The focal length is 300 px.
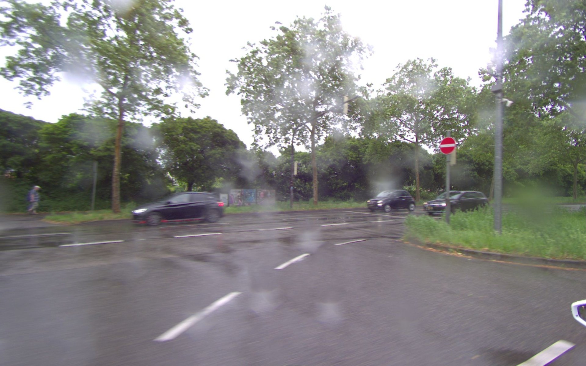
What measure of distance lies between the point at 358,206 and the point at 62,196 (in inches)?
787

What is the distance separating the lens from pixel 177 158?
21.0m

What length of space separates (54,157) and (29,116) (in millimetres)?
3434

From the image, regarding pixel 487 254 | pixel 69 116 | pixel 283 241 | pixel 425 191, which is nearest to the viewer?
pixel 487 254

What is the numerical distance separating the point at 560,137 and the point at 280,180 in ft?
110

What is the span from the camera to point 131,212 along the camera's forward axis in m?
15.7

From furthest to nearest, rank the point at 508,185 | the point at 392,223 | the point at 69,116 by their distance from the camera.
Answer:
1. the point at 508,185
2. the point at 69,116
3. the point at 392,223

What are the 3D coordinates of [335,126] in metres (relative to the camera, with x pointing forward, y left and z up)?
(25.15, -3.38, 4.75)

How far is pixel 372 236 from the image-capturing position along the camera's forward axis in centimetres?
964

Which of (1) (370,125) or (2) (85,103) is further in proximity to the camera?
(1) (370,125)

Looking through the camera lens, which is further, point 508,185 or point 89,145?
point 508,185

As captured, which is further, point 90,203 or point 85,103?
point 90,203

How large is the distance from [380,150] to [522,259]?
76.5 feet

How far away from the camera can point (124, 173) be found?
2012cm

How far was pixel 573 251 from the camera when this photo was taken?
7.43 meters

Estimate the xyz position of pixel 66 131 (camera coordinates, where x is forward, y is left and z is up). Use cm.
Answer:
(1946, 1480, 332)

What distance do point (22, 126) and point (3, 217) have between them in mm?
7577

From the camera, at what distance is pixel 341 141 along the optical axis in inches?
1030

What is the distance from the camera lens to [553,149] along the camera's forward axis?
34.8m

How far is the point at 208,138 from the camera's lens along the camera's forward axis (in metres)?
23.7

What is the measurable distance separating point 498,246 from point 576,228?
3.13 metres

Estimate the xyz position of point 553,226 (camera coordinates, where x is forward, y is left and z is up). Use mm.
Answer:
(7587, -6531, -1004)

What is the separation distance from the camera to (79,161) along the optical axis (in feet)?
62.4
